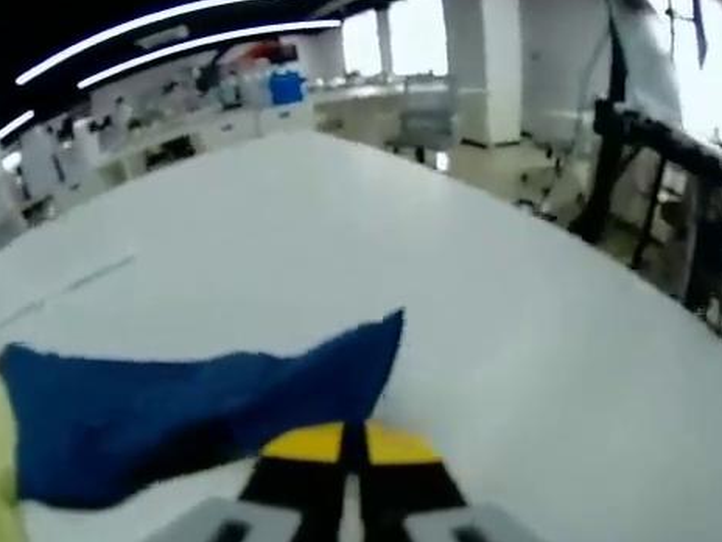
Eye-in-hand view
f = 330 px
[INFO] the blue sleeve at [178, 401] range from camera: 0.16 m.
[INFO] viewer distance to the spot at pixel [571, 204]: 2.14 m.
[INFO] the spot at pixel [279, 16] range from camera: 4.95 m.
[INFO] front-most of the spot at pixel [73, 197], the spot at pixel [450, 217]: The spot at pixel [450, 217].
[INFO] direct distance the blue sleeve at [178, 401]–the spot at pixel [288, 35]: 7.29 m.
